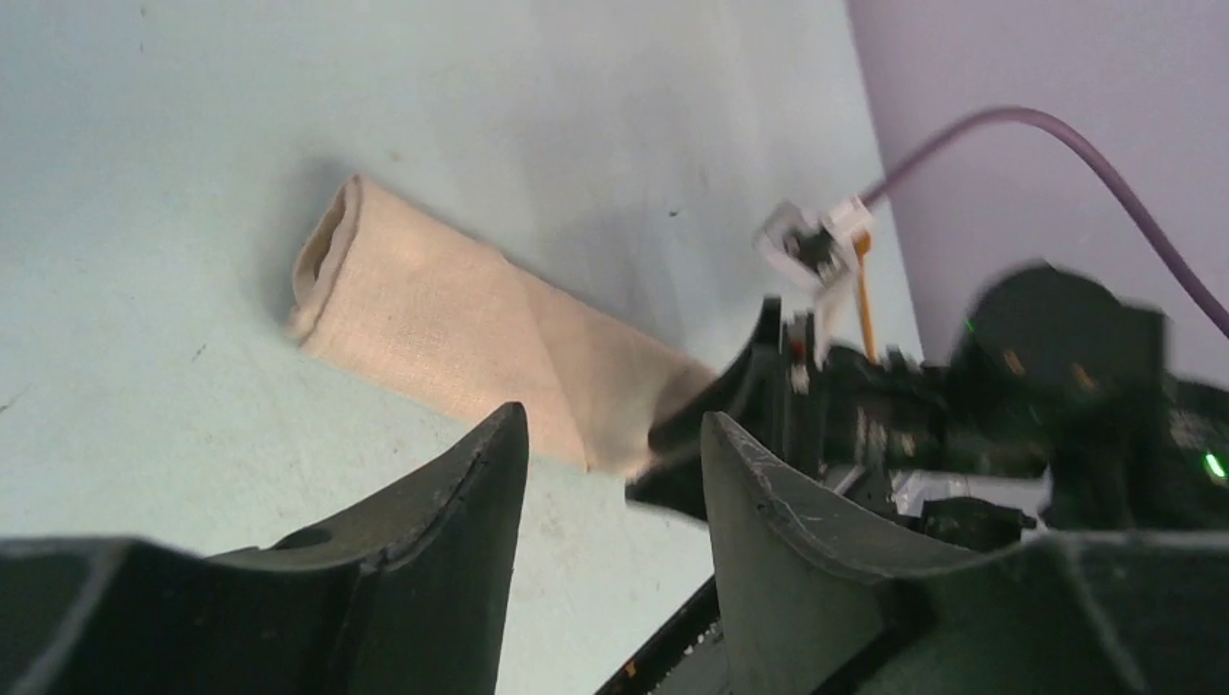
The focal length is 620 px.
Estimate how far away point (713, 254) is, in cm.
46.7
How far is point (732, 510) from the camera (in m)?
0.11
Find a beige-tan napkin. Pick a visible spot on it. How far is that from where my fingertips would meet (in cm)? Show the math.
Where the fingertips would meet: at (610, 425), depth ≈ 14.9 cm
Beige-tan napkin: at (421, 312), depth ≈ 28.1 cm
Forward = object depth - fingertip depth = 28.1 - 14.9 = 13.2 cm
Right of the fingertips ≈ -8.7 cm
Down from the fingertips ≈ -3.5 cm
Distance = √(forward² + right² + down²) = √(13.2² + (-8.7)² + (-3.5)²) = 16.2 cm
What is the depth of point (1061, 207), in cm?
61.9
